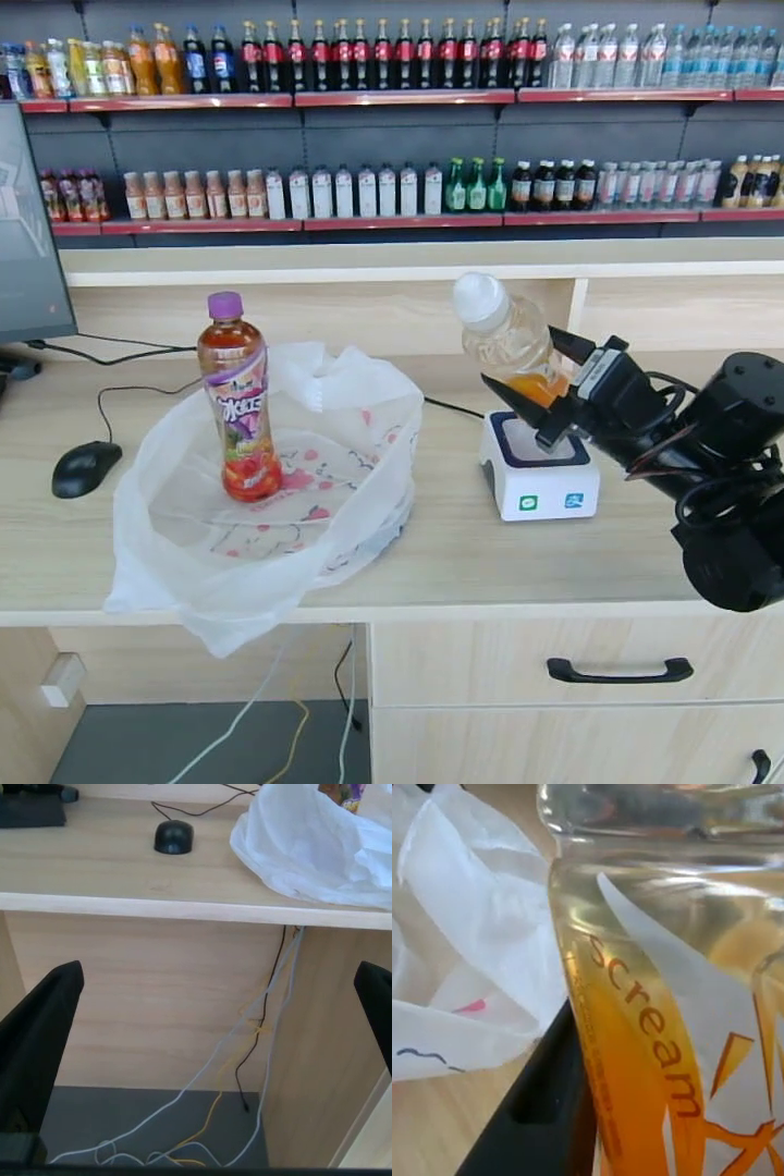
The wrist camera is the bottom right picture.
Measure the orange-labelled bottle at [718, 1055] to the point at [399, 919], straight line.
Roughly 33.2 centimetres.
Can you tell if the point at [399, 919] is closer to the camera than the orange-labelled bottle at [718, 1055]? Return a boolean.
False
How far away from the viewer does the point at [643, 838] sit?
Roughly 7.0 centimetres.
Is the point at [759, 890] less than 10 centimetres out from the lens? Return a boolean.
True
